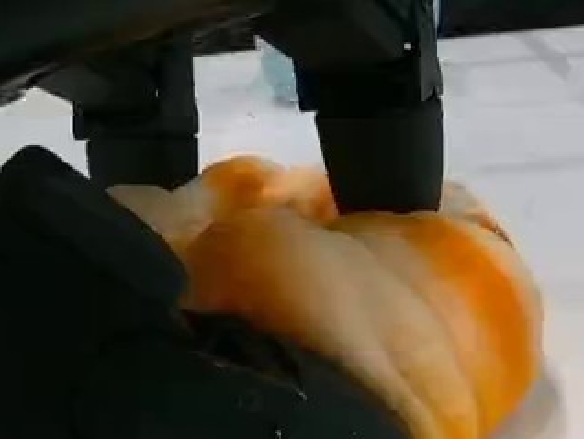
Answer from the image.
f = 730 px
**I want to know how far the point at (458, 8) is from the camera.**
That's 71.5 centimetres.

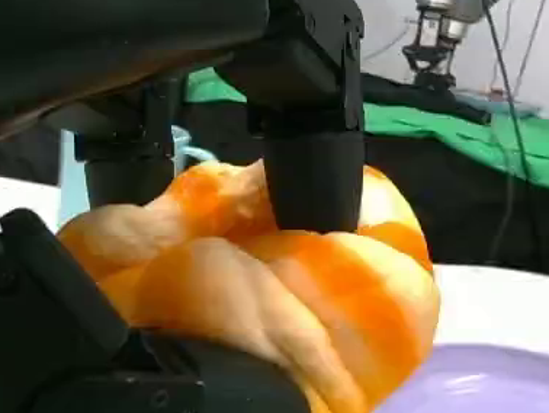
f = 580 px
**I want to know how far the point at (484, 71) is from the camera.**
That's 195.6 centimetres.

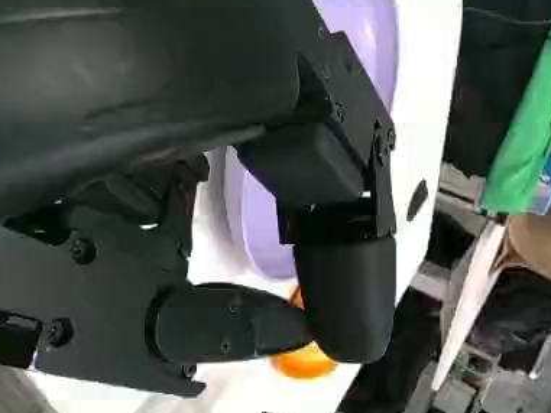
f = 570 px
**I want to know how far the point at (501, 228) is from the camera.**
That's 114.8 centimetres.

